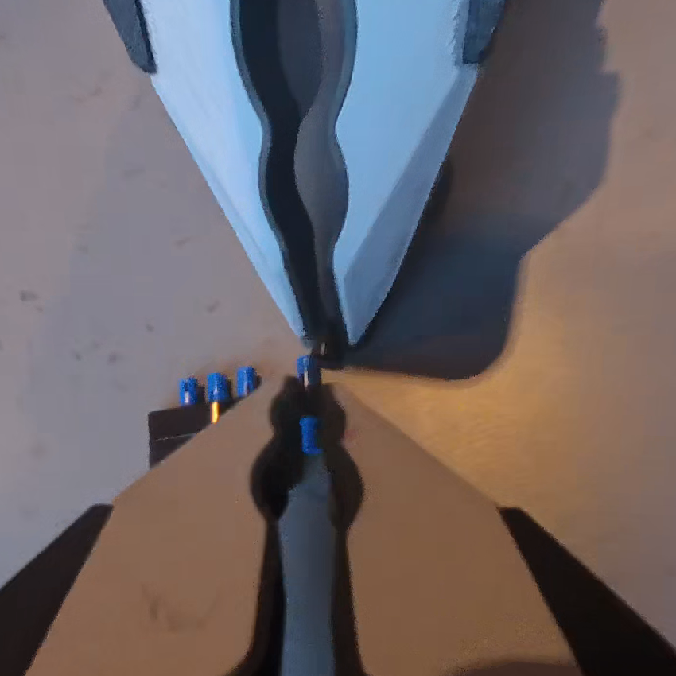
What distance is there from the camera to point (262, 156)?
0.14 m

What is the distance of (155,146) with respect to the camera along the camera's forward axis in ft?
0.66

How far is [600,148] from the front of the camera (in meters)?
0.16

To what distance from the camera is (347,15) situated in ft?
0.40

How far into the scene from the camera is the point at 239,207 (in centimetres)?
14.2

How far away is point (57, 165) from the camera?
20.8cm

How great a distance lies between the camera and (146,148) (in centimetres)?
20.0

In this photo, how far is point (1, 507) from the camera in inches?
6.82

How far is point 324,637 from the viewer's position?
5.48 inches
